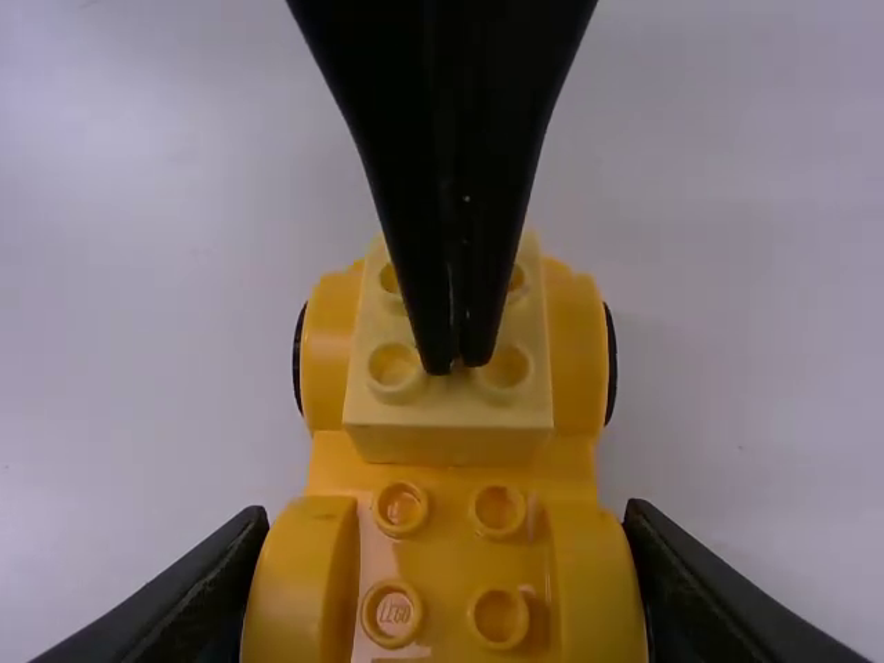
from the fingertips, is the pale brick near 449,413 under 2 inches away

Yes.

